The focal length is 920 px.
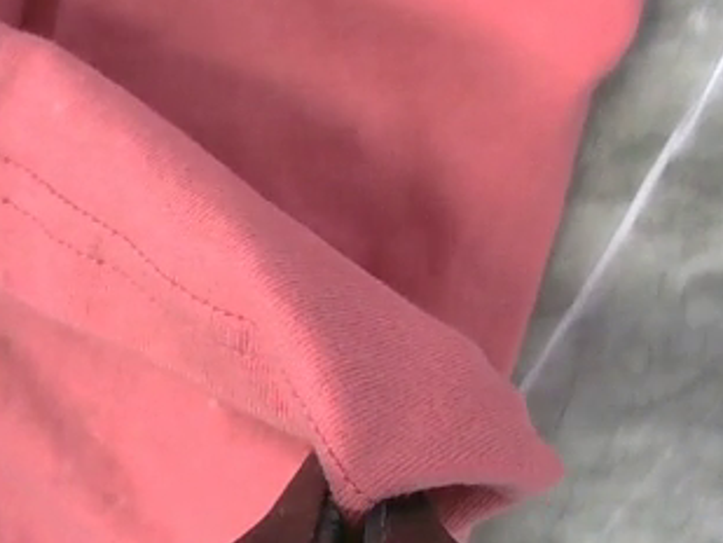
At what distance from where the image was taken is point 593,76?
0.576 feet

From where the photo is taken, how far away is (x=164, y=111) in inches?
7.87

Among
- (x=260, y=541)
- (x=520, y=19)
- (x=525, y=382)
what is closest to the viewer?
(x=260, y=541)

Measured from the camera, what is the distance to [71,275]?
145mm

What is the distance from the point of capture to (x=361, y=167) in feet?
0.63

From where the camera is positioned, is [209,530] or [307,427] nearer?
[307,427]

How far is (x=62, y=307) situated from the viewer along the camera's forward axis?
14.8 cm

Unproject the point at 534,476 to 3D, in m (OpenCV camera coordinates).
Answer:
(0.028, 0.033, 0.146)

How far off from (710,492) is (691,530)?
0.033 ft

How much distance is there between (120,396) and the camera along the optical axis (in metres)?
0.19

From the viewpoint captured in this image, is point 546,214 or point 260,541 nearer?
point 260,541

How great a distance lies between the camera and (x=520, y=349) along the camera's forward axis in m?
0.20

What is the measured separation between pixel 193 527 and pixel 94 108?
9.1 cm

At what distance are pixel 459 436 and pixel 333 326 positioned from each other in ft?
0.08

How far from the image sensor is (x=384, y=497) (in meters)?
0.11

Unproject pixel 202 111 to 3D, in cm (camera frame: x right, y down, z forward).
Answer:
(-3.3, -3.3, 19.8)

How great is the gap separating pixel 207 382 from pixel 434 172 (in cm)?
7.0

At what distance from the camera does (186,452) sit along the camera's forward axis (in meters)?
0.18

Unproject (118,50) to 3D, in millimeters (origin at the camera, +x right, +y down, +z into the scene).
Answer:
(-51, -46, 199)

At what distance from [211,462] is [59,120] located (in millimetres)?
75

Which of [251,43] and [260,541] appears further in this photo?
[251,43]

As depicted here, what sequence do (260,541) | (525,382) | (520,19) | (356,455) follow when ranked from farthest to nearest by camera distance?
1. (525,382)
2. (520,19)
3. (356,455)
4. (260,541)
